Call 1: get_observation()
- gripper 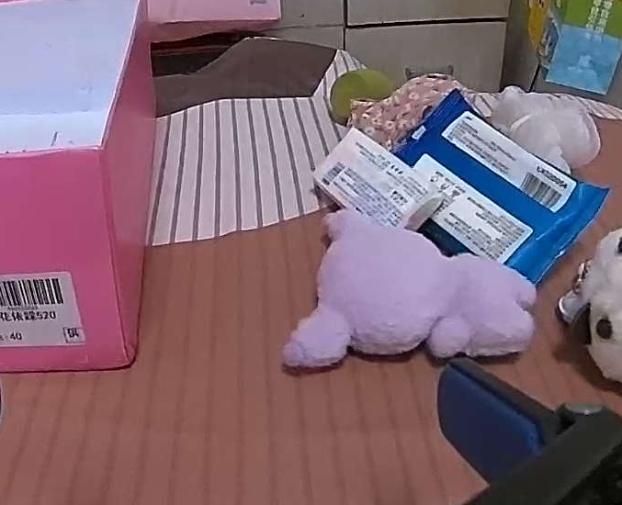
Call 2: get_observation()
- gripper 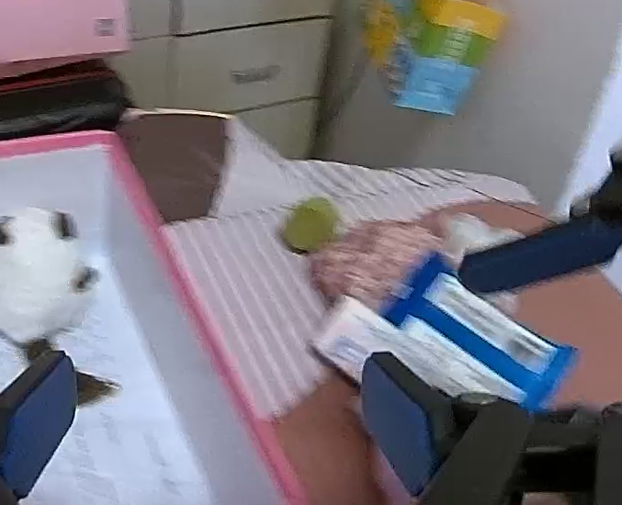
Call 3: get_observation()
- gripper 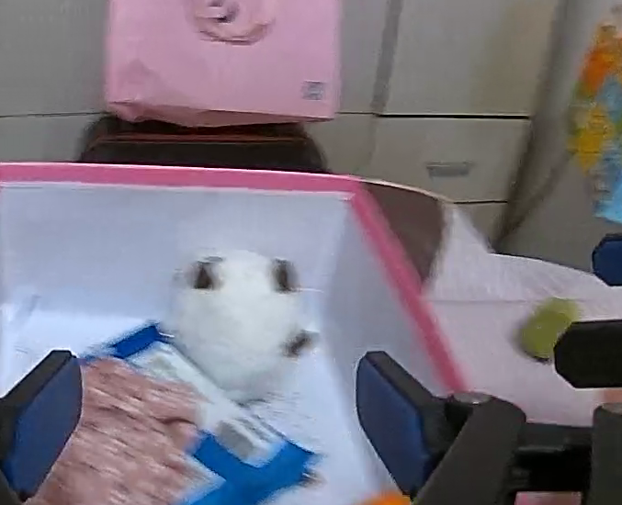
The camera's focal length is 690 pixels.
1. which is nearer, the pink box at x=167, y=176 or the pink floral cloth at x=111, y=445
The pink floral cloth
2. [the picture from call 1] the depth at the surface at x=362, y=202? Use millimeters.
~370 mm
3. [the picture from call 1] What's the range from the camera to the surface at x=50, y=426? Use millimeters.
~255 mm
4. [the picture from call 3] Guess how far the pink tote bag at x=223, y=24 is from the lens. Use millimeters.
~854 mm
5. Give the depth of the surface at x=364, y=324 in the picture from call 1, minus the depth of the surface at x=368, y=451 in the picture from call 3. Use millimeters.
-62 mm
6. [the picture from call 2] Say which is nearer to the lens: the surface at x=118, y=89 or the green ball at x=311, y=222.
The green ball at x=311, y=222
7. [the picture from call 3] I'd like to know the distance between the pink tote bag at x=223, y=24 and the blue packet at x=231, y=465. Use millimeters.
~696 mm
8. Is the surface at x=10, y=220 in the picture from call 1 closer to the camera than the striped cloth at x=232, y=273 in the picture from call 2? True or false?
True
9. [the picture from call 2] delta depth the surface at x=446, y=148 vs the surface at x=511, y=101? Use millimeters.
~156 mm
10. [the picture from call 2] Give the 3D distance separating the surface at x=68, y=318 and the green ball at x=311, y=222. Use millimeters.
~197 mm
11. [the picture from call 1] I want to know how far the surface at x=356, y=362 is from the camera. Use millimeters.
~298 mm
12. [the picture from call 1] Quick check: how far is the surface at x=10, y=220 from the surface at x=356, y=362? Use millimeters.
~156 mm
